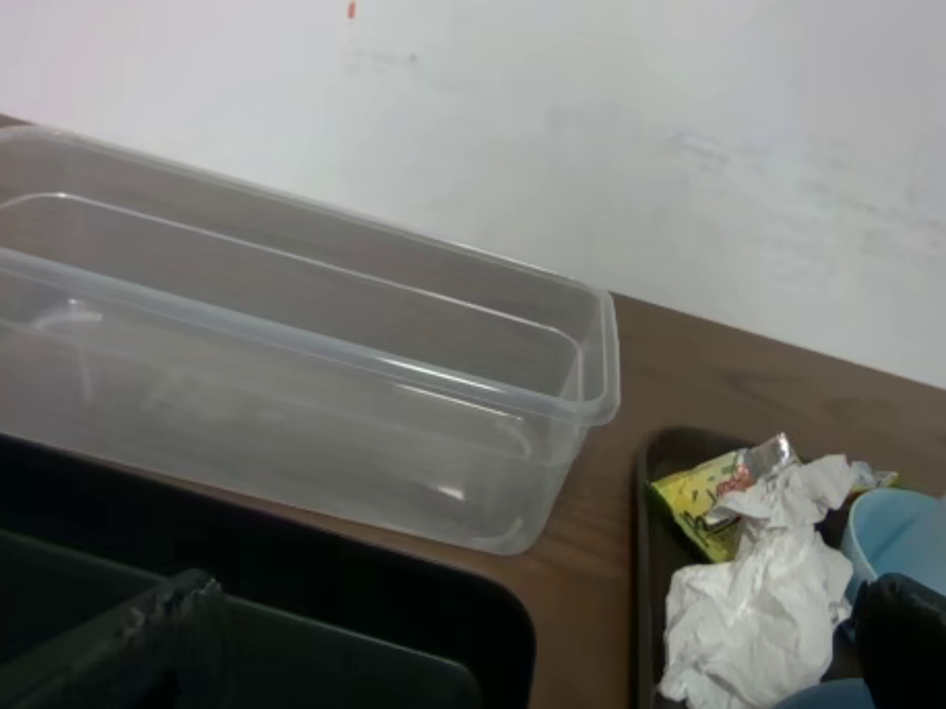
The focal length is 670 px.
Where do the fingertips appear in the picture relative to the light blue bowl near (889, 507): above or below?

below

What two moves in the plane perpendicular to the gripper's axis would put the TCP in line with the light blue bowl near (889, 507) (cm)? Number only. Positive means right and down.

(18.1, 14.2)

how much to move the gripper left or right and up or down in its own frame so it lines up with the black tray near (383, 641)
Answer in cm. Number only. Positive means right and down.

(-6.2, 13.9)

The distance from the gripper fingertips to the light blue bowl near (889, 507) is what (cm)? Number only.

31.2

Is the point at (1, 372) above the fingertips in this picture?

yes

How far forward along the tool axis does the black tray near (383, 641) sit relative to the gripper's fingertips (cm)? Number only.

11.9

